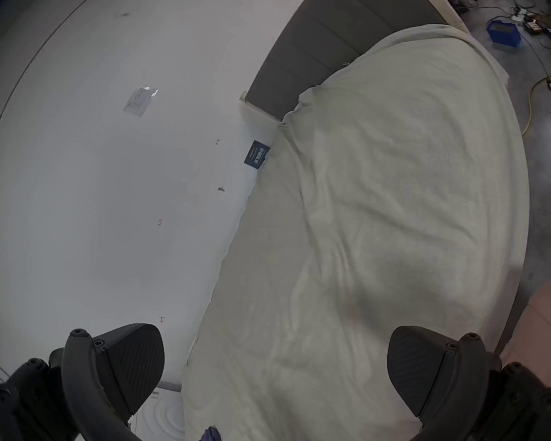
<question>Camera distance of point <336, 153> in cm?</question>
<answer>Depth: 50.3 cm.</answer>
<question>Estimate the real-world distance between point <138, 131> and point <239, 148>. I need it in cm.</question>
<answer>It's about 70.0 cm.</answer>
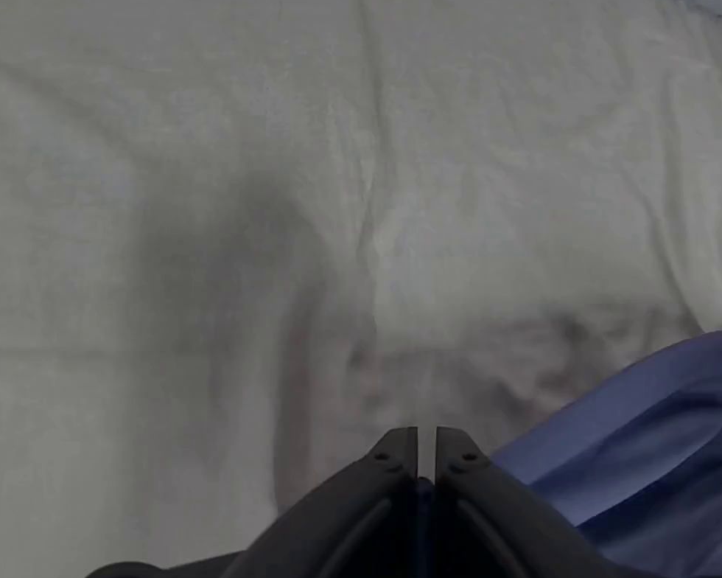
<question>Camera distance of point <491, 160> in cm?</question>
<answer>Depth: 31.2 cm.</answer>
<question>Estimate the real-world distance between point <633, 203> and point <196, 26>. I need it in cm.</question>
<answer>It's about 44.2 cm.</answer>
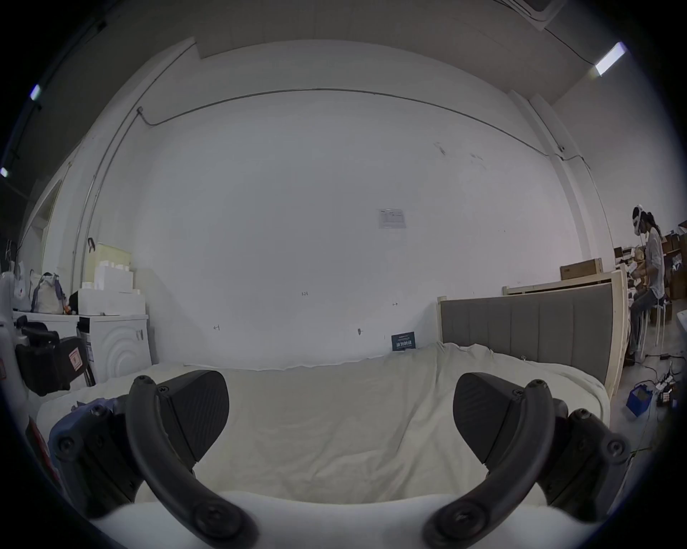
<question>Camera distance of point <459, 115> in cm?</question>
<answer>Depth: 198.0 cm.</answer>
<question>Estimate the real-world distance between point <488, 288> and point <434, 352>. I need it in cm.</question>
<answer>It's about 100.6 cm.</answer>
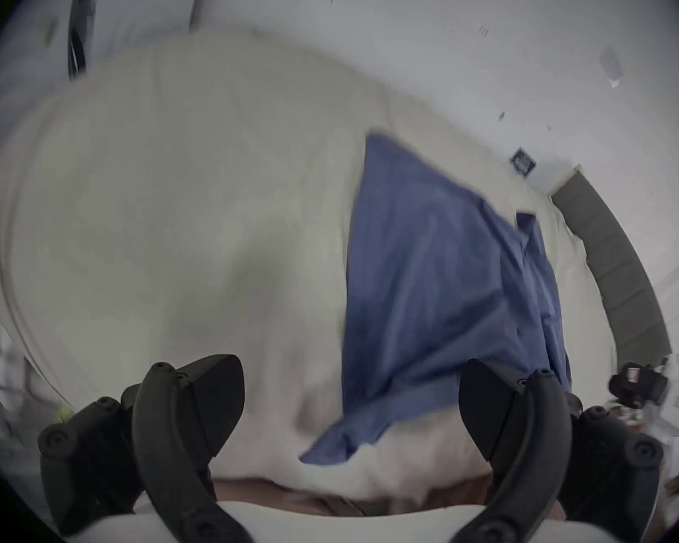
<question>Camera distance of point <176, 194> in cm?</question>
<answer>Depth: 19.6 cm.</answer>
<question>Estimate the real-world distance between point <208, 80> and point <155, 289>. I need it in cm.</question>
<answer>It's about 40.0 cm.</answer>
